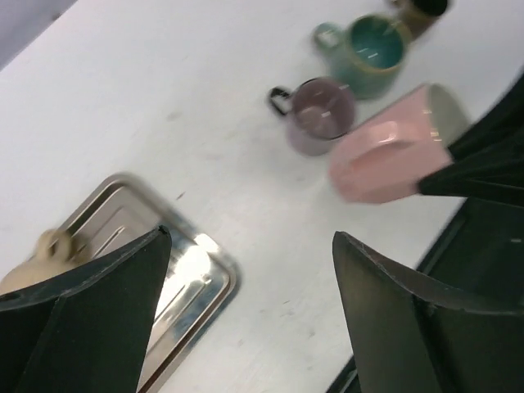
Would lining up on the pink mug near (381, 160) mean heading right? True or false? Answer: True.
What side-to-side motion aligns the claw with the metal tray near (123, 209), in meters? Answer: Left by 0.203 m.
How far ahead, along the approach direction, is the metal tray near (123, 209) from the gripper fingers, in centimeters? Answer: 20.9 cm.
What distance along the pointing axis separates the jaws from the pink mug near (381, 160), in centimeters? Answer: 10.2 cm.
